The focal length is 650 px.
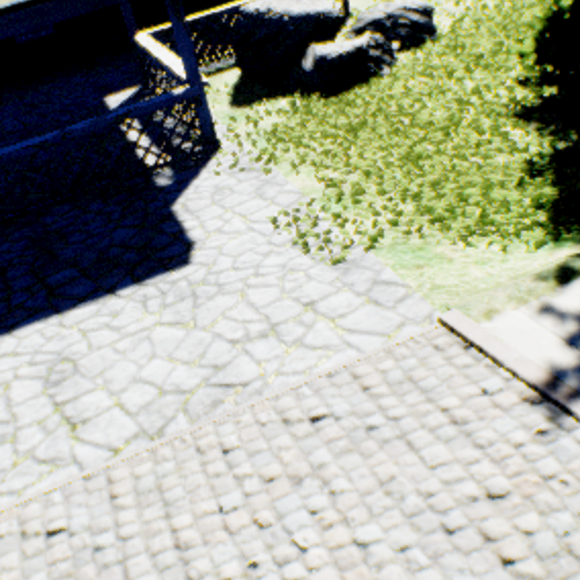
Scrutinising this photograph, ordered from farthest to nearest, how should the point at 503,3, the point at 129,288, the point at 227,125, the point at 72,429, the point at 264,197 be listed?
the point at 503,3 → the point at 227,125 → the point at 264,197 → the point at 129,288 → the point at 72,429

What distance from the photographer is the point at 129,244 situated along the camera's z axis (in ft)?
26.7

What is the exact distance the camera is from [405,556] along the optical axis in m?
4.16

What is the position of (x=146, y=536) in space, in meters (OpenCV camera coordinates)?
(-1.02, 1.68, 4.59)

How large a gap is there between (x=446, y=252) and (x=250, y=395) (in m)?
2.56

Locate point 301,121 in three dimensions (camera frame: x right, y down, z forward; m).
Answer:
(0.15, -2.71, 10.29)

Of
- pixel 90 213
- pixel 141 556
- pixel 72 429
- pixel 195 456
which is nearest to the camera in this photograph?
pixel 141 556

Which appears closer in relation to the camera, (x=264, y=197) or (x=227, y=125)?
(x=264, y=197)

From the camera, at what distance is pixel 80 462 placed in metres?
5.28

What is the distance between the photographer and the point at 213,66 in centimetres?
1416

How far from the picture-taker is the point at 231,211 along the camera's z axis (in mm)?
8330

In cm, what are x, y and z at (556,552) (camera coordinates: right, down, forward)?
(149, 148, 406)

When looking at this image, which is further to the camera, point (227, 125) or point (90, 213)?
point (227, 125)

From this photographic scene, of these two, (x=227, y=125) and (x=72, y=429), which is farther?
(x=227, y=125)

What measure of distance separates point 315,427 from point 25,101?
13286mm

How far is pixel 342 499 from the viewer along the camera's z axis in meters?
4.57

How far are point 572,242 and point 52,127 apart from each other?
10.3m

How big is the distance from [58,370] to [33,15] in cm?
451

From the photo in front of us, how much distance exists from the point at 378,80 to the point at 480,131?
299 centimetres

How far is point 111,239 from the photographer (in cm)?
832

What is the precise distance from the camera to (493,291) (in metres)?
6.01

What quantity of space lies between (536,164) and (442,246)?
6.09 ft

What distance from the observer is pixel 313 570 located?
417 cm
